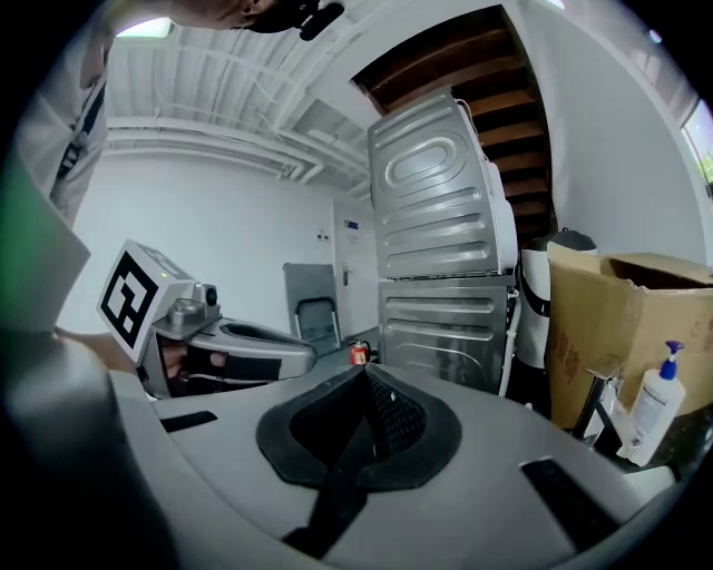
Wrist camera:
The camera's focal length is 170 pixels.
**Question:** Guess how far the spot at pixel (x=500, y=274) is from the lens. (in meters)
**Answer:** 0.43 m.

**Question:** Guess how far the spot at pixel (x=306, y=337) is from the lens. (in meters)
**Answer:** 1.72 m.

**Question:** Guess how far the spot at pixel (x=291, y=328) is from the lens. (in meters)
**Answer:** 1.62 m.

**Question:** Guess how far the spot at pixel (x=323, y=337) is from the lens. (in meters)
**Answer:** 1.89 m.

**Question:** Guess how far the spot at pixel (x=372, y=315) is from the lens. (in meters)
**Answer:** 2.83 m.

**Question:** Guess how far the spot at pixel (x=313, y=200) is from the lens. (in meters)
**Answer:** 2.07 m.

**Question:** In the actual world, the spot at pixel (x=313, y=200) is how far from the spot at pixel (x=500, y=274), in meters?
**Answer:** 2.24 m.

